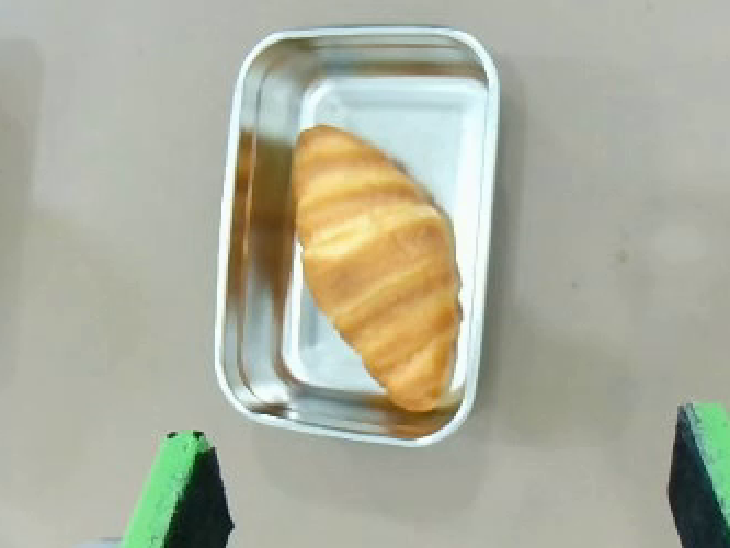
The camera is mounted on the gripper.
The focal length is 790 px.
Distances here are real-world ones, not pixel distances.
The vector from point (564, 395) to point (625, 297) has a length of 6 centimeters.
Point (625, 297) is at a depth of 36 centimeters.
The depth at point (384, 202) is 35 centimeters.
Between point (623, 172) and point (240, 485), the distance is 26 centimeters.
